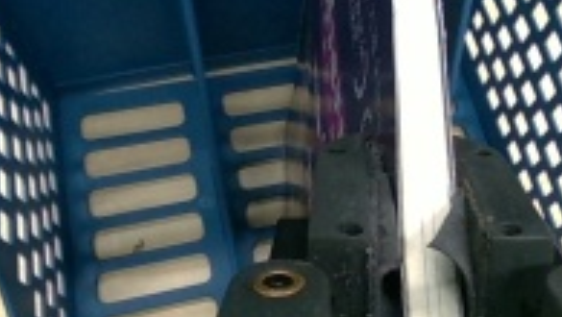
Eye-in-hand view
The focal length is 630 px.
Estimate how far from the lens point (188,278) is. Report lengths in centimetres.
34.2 cm
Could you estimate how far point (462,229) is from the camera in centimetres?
8.4 cm
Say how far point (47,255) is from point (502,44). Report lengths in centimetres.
25.7 cm
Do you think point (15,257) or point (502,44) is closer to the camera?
point (15,257)
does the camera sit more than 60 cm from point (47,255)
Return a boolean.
false
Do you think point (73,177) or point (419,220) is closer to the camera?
point (419,220)
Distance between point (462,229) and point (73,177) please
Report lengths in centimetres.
30.8 cm
